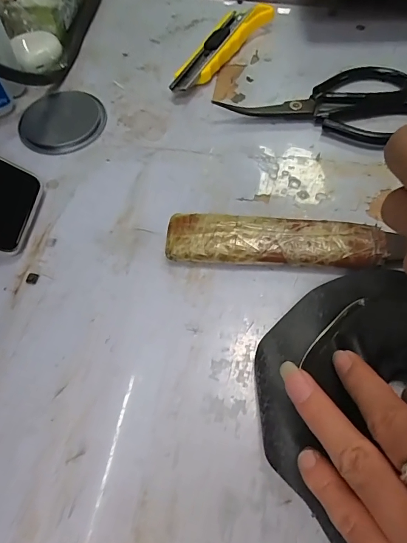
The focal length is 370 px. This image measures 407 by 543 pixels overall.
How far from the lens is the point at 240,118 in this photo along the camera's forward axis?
356 mm

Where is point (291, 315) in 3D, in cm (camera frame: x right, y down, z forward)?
(6.0, 3.0, 25.1)

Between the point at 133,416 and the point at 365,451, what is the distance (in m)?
0.139

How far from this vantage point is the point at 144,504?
0.696ft

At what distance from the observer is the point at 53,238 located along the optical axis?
307 mm

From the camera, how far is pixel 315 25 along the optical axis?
438mm

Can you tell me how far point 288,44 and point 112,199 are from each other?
0.881ft

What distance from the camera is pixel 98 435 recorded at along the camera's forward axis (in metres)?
0.231

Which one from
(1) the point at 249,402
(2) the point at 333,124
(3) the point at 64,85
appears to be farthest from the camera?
(3) the point at 64,85

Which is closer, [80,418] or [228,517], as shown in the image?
[228,517]

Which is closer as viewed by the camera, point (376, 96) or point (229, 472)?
point (229, 472)

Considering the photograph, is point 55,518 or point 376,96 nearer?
point 55,518

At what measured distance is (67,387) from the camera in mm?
247

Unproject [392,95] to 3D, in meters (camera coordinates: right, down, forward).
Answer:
(0.177, -0.164, 0.353)

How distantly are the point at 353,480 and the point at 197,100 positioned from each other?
34.7cm

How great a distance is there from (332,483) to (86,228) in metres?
0.248

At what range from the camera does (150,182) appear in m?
0.326

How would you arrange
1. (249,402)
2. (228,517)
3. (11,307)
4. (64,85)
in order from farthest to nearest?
(64,85) > (11,307) > (249,402) > (228,517)

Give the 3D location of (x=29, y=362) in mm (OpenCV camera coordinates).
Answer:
(-119, 62, 257)

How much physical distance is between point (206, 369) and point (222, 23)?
1.204ft

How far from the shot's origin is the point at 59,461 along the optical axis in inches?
8.84

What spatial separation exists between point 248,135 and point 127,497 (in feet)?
1.005

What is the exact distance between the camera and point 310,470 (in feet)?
0.581
